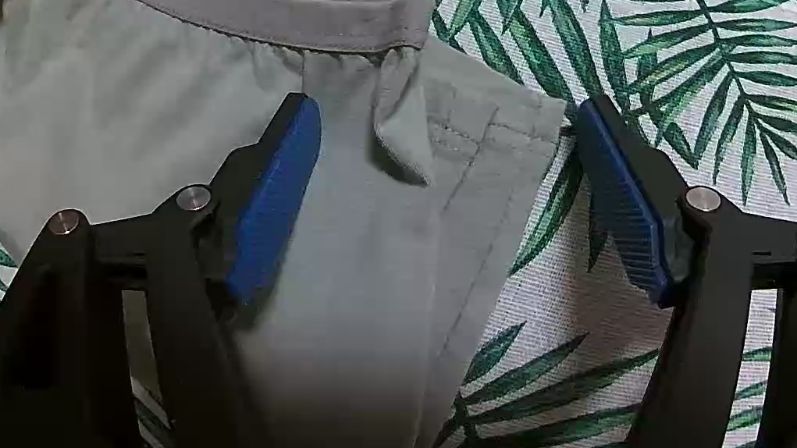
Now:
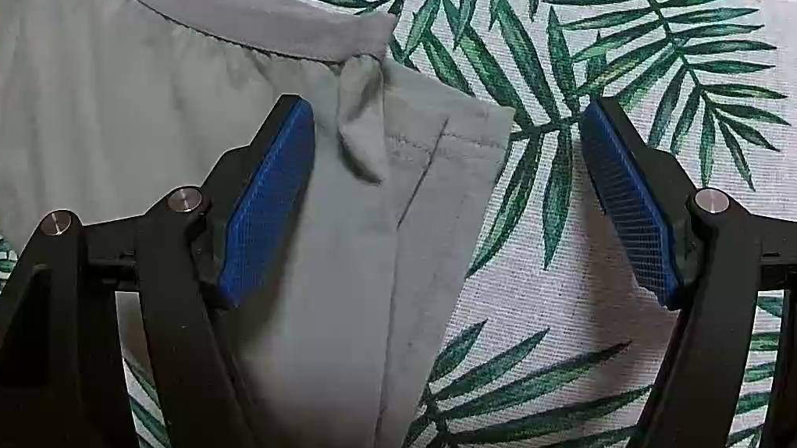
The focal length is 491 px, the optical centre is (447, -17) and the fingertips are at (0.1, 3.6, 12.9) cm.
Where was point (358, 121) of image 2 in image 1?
[397, 115]
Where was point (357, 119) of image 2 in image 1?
[397, 113]
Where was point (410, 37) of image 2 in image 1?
[456, 16]
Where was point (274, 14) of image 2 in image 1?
[300, 5]
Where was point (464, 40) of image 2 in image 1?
[514, 24]
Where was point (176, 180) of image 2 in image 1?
[185, 179]
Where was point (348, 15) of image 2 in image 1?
out of view
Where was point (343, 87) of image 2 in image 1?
[381, 80]
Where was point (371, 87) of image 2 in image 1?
[411, 80]
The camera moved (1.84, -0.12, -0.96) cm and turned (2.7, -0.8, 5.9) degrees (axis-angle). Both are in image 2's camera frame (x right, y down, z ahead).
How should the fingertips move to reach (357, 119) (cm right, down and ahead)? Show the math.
In image 1: (397, 113)
Lens distortion: small
With the camera's turn undone = (397, 113) rotated by (-2.7, 0.8, -5.9) degrees = (418, 142)
Parallax in x = 418 - 357 = 61 px
Pixels from centre = 418 - 447 = -29 px
Depth = (focal length * move right - pixels from centre * move ahead) / parallax = (491 * 1.84 - (-29) * (-0.96)) / 61 = (903.44 - 27.84) / 61 = 875.6 / 61 = 14.4 cm
Right of the camera ≈ -2.7 cm
Down from the camera ≈ 4.1 cm
From the fingertips = (right, down, depth) - fingertips = (-2.7, 4.1, 14.4) - (0.1, 3.6, 12.9) = (-2.8, 0.5, 1.5) cm
Between the fingers? maybe
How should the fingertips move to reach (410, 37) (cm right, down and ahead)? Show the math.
In image 1: (456, 16)
Lens distortion: small
With the camera's turn undone = (456, 16) rotated by (-2.7, 0.8, -5.9) degrees = (467, 38)
Parallax in x = 467 - 410 = 57 px
Pixels from centre = 467 - 447 = 20 px
Depth = (focal length * move right - pixels from centre * move ahead) / parallax = (491 * 1.84 - 20 * (-0.96)) / 57 = (903.44 - (-19.2)) / 57 = 922.64 / 57 = 16.2 cm
Right of the camera = (x - centre x) * depth / focal length = (410 - 447) * 16.2 / 491 = -1.2 cm
Down from the camera = (y - centre y) * depth / focal length = (37 - (-17)) * 16.2 / 491 = 1.8 cm
From the fingertips = (right, down, depth) - fingertips = (-1.2, 1.8, 16.2) - (0.1, 3.6, 12.9) = (-1.3, -1.8, 3.3) cm
Between the fingers? no
